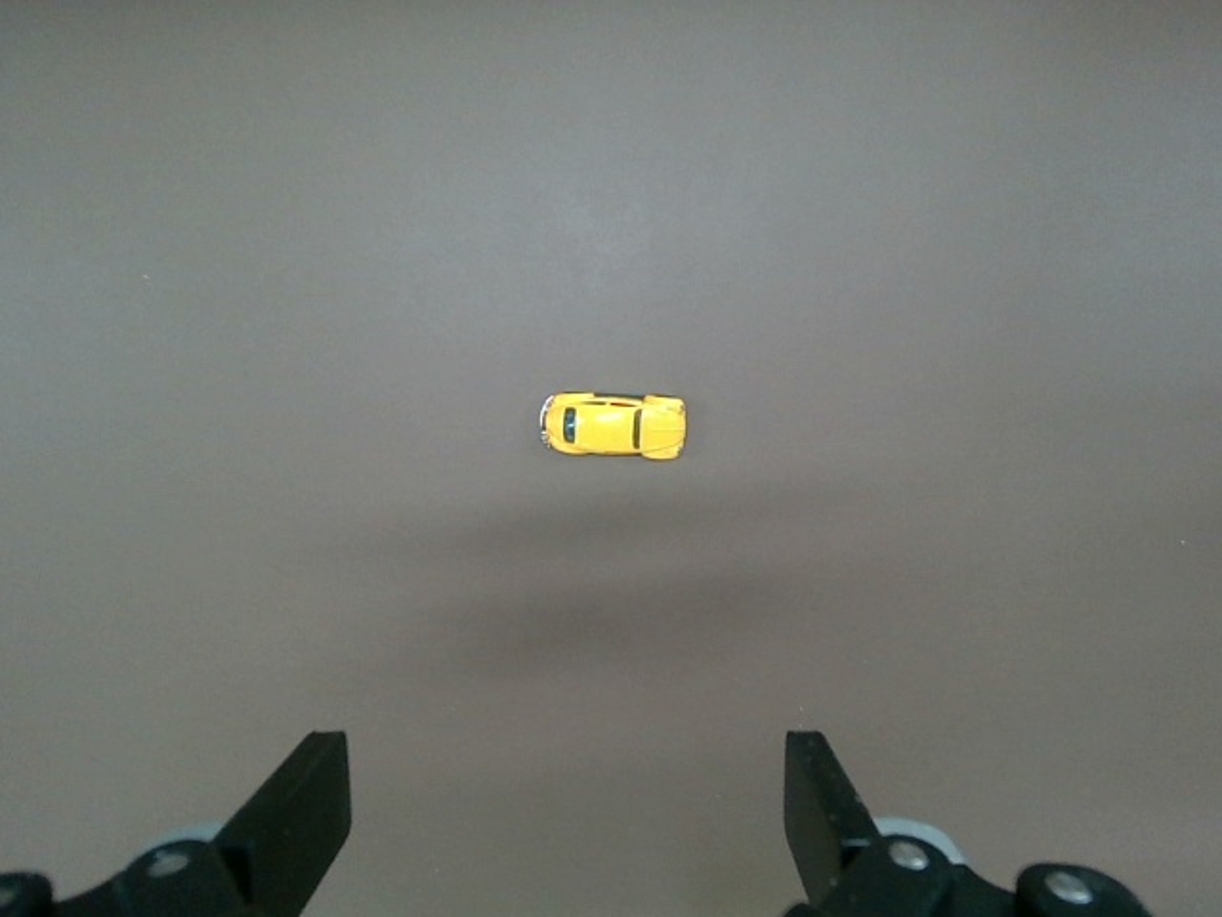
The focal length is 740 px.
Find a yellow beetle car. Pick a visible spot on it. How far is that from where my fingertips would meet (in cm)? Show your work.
Where the fingertips would meet: pixel (570, 746), depth ≈ 16.4 cm
Yellow beetle car: pixel (579, 421), depth ≈ 54.6 cm
Ahead = object depth - fingertip depth = 54.6 - 16.4 = 38.2 cm
Right of the fingertips ≈ -1.7 cm
Down from the fingertips ≈ -9.6 cm
Straight-line distance = sqrt(ahead^2 + right^2 + down^2) = sqrt(38.2^2 + (-1.7)^2 + (-9.6)^2) = 39.4 cm
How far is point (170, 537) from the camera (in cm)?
58.5
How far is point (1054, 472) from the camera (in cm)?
58.9
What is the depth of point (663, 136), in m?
0.54
